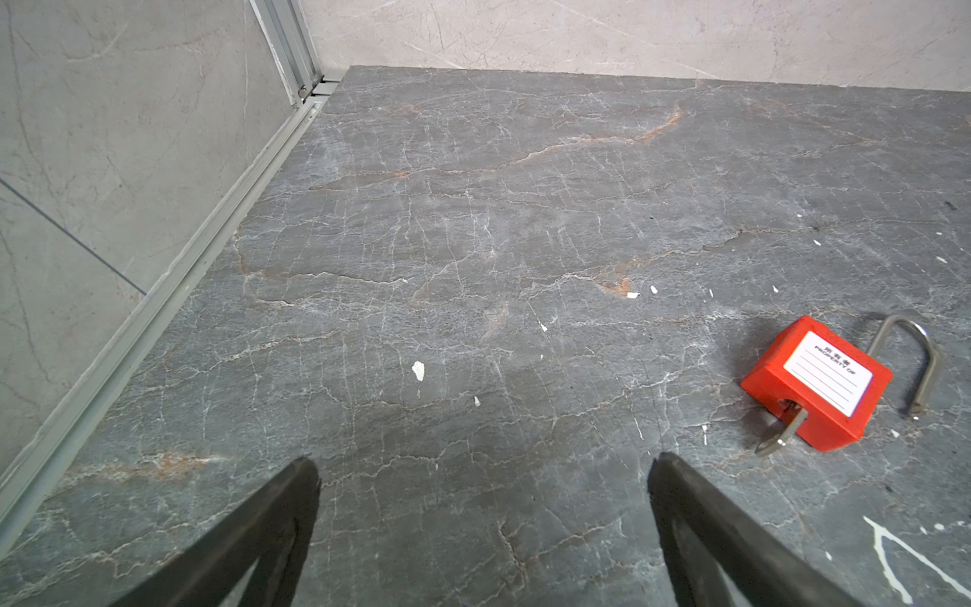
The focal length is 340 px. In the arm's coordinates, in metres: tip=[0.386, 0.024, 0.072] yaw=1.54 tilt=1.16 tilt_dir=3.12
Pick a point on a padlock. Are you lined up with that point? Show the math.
Padlock: at (814, 380)
Spot straight below the gripper: (483, 519)
Offset right in the image ≈ 0.148 m
Offset up in the image ≈ 0.044 m
Image right, in the arm's axes = (cos(yaw), sin(yaw)) = (cos(1.54), sin(1.54)) = (0.031, 1.000)
Image up, in the arm's axes = (-sin(yaw), cos(yaw)) = (-1.000, 0.031)
Move = offset right × image right + offset up × image up = 0.148 × (0.031, 1.000) + 0.044 × (-1.000, 0.031) = (-0.039, 0.149) m
Target = tip + move = (0.386, 0.024) + (-0.039, 0.149) = (0.347, 0.173) m
Distance to move = √((-0.039)² + 0.149²) = 0.154 m
Lined up (within 0.02 m)? 0.154 ≥ 0.02, so no
